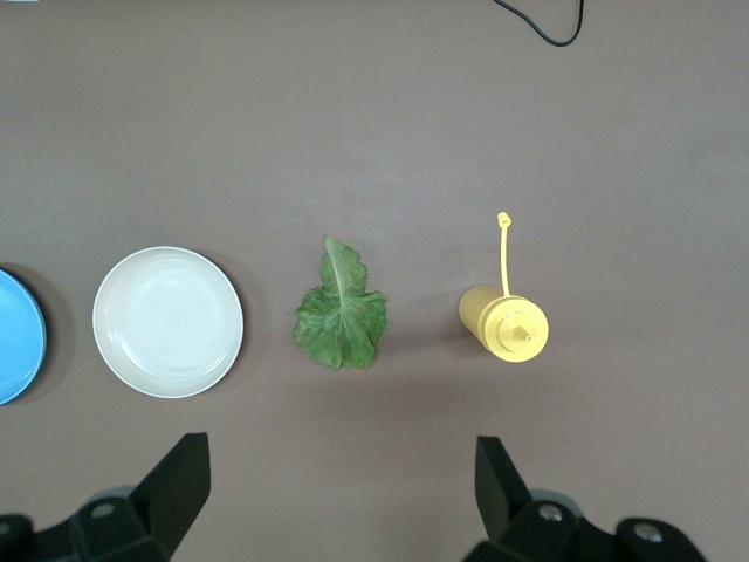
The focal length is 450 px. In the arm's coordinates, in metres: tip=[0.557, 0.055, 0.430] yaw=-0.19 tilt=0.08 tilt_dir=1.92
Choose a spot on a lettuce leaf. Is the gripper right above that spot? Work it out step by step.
Lettuce leaf: pixel (342, 319)
Spot straight below the gripper: (379, 313)
Offset right in the image ~ -0.048 m
Offset up in the image ~ -0.004 m
Image right, in the arm's axes = (cos(yaw), sin(yaw)) = (cos(-0.19), sin(-0.19)) = (0.982, -0.189)
Image up, in the arm's axes = (-sin(yaw), cos(yaw)) = (0.189, 0.982)
Move = offset right * image right + offset up * image up = -0.048 * (0.982, -0.189) + (-0.004) * (0.189, 0.982) = (-0.048, 0.005) m
New position = tip + move = (0.557, 0.055) + (-0.048, 0.005) = (0.509, 0.060) m
Length of the move = sqrt((-0.048)**2 + 0.005**2) = 0.048 m
Lined up (within 0.02 m)? 0.048 >= 0.02, so no
